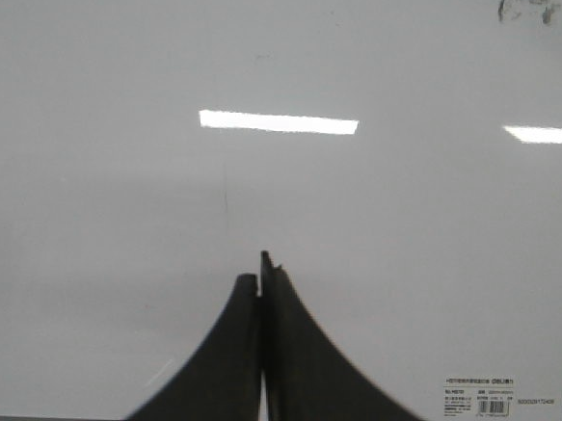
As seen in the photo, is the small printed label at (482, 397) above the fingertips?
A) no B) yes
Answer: A) no
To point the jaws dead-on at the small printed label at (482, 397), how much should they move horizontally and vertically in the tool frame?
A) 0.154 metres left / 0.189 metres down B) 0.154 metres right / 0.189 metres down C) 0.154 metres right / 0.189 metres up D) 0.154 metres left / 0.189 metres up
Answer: B) 0.154 metres right / 0.189 metres down
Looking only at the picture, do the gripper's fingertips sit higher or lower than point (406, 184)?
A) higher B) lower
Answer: B) lower
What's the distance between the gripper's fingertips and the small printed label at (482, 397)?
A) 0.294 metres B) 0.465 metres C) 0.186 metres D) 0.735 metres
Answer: A) 0.294 metres
